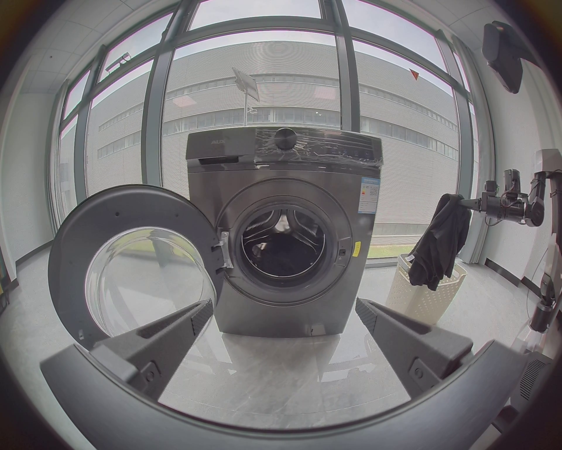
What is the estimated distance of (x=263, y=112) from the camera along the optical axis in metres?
0.903

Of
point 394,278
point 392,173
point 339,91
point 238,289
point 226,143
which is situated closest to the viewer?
point 226,143

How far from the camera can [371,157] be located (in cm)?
37.9

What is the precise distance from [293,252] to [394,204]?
1042mm

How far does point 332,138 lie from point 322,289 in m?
0.502

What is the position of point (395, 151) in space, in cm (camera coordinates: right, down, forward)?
(91.1, -58.1, 94.9)

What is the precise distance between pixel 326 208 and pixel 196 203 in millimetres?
395

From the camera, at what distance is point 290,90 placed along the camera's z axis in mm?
851

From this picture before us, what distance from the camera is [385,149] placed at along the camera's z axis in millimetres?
948

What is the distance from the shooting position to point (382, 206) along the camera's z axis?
3.564 ft

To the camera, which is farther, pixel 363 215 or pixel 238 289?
pixel 238 289

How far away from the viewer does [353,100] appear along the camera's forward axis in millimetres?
748

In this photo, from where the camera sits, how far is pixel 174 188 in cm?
106.1

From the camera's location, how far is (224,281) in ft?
1.674

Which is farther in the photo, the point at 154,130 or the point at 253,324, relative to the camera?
the point at 154,130

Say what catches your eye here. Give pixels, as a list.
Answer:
- open door (135, 264)

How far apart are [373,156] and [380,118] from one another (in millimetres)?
900

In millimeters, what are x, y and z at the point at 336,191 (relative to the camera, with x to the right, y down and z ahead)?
(161, -96, 417)
